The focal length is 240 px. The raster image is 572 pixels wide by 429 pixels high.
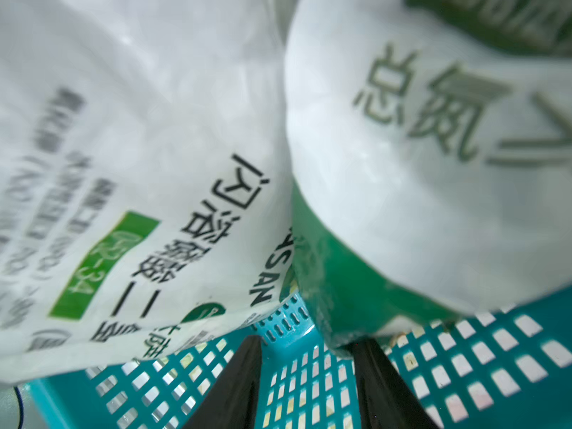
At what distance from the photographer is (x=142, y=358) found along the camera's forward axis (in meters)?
0.122

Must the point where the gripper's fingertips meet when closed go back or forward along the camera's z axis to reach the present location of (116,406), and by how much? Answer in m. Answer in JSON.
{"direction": "forward", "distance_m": 0.048}

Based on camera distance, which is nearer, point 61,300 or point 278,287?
point 61,300

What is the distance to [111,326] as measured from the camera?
95 millimetres

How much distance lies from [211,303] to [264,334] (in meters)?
0.118

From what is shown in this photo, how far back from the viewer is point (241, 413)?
7.5cm

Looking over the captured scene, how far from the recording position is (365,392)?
0.082 metres

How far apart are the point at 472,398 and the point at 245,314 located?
0.345ft

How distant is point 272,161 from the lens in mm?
70

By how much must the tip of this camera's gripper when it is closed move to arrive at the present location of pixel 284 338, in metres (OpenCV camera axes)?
(-0.009, 0.048, 0.108)

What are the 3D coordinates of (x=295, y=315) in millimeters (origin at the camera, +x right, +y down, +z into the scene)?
(8, 78, 200)

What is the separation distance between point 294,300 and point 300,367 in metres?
0.045

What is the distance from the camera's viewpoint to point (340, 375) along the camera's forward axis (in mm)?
148

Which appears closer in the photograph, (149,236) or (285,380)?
(149,236)

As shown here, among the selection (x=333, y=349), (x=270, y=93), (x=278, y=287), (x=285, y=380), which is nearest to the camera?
(x=270, y=93)

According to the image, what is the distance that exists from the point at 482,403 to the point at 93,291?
0.471ft

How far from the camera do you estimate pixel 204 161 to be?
6.3 cm

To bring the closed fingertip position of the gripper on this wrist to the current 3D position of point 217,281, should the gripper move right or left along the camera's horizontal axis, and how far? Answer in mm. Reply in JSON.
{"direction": "left", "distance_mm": 35}

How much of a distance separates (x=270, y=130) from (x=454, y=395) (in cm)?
12.3

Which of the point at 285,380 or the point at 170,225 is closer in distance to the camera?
the point at 170,225

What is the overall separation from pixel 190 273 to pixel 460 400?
0.118m

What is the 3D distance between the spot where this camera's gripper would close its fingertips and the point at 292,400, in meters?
0.096

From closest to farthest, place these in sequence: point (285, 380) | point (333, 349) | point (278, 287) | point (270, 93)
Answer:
point (270, 93) → point (333, 349) → point (278, 287) → point (285, 380)

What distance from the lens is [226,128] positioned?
0.201ft

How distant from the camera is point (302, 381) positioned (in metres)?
0.169

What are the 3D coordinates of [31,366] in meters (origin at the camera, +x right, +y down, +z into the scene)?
(-0.089, 0.050, 0.093)

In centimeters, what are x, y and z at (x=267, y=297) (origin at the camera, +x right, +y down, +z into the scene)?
(-0.9, 4.0, 12.4)
